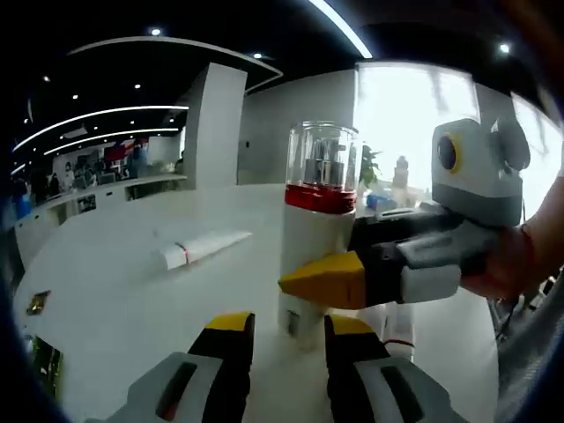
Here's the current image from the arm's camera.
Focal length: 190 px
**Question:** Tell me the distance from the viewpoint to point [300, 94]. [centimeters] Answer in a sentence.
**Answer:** Point [300, 94] appears at a camera distance of 234.8 cm.

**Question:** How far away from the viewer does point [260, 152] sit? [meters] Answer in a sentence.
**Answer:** Point [260, 152] appears at a camera distance of 3.027 m.

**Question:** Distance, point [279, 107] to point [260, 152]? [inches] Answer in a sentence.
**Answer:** The straight-line distance between point [279, 107] and point [260, 152] is 34.8 in.

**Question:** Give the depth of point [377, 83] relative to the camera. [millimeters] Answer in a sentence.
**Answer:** Point [377, 83] lies at roughly 1637 mm from the camera.

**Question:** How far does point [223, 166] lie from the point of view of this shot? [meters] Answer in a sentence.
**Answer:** The distance between the lens and point [223, 166] is 2.541 m.

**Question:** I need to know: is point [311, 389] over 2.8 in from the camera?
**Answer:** yes

